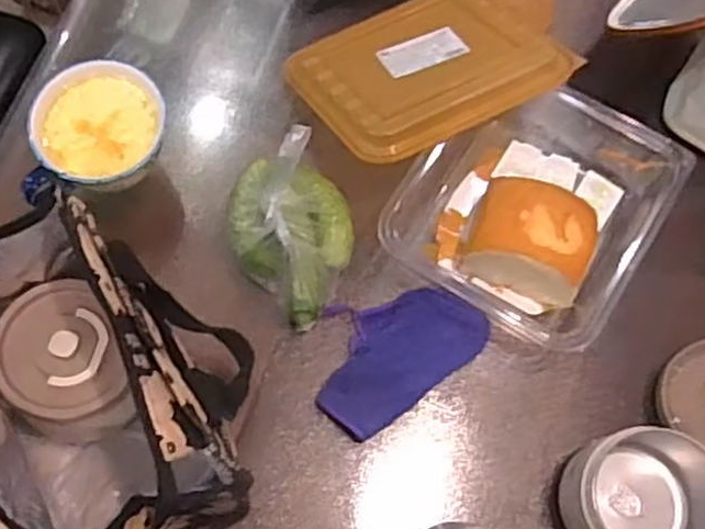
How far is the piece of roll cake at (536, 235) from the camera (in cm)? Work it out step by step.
Opposite edges: (472, 215), (591, 263)
Real size ≈ 11.7 cm
Size in pixels = √((591 − 472)² + (263 − 215)²) = 128 px
Focal length ≈ 760 px
Distance = focal length × real size / size in pixels = 760 × 11.7 / 128 = 69.5 cm
